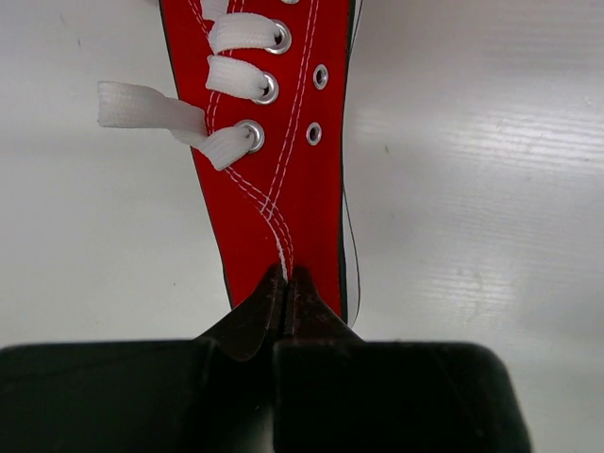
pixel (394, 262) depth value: 256 mm
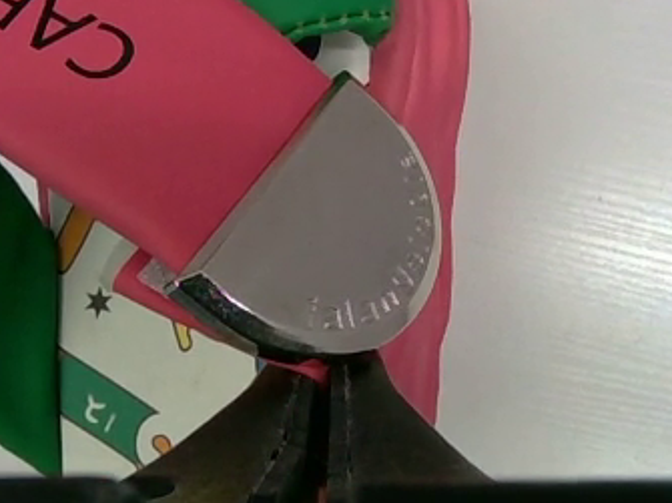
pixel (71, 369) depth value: 168 mm
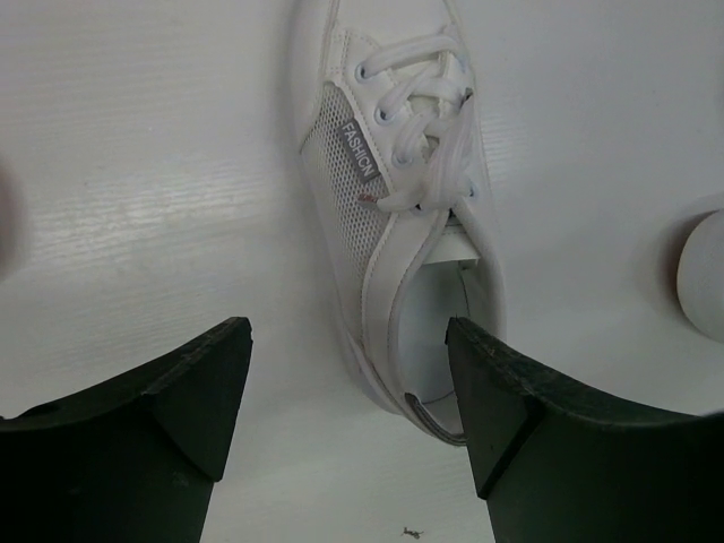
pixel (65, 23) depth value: 208 mm
